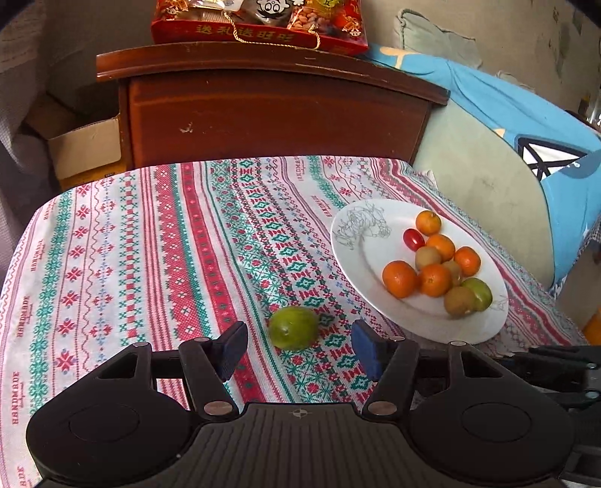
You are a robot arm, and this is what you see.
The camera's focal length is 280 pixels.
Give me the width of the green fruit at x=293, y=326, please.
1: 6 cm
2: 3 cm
2
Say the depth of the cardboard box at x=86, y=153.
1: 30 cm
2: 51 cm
1
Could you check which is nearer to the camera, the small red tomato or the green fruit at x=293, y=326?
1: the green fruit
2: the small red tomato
1
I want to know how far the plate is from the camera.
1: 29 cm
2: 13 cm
1
